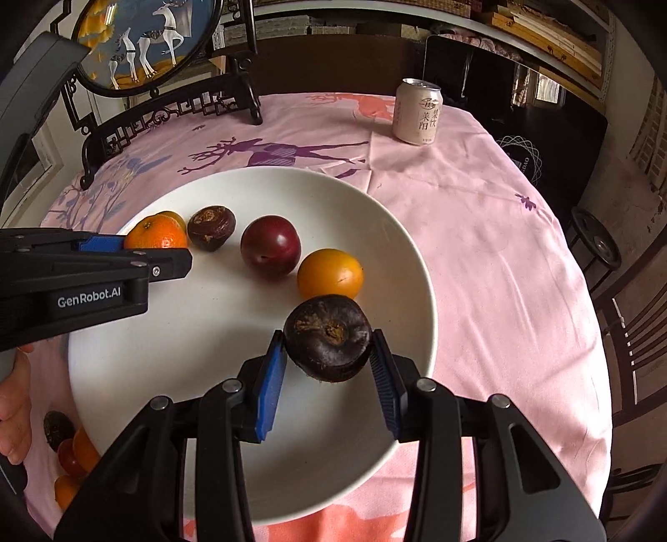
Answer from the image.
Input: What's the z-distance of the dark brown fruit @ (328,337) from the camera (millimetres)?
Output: 108 millimetres
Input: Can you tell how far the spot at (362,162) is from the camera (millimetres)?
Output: 270 millimetres
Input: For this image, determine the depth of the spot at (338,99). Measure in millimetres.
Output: 432 millimetres
